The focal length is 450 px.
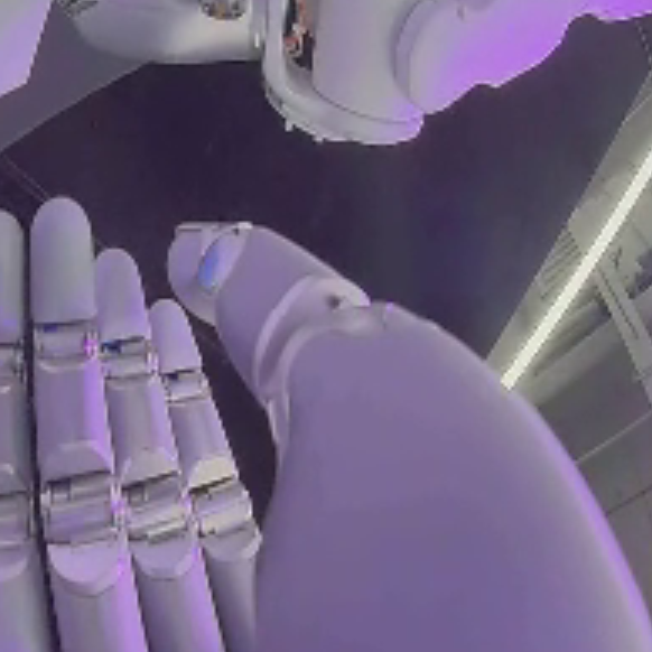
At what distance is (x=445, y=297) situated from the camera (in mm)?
1177

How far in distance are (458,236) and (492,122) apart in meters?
0.246

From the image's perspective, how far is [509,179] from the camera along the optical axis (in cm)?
109.9

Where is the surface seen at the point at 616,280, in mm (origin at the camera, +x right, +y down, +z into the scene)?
(1662, -248, 2310)

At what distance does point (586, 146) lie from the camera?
1106 mm

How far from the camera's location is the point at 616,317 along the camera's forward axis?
2.155 m

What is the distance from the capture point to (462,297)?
3.896 ft

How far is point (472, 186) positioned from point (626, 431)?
66.68 inches

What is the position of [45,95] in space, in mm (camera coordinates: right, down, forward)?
(-299, -209, 418)

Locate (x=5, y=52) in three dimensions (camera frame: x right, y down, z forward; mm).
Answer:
(-255, -186, 292)

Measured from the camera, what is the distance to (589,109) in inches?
42.12

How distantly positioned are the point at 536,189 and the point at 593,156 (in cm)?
20.5

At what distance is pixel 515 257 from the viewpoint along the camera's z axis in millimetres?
1174

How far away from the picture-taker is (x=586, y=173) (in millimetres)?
1120

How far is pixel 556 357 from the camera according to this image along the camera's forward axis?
2729 mm
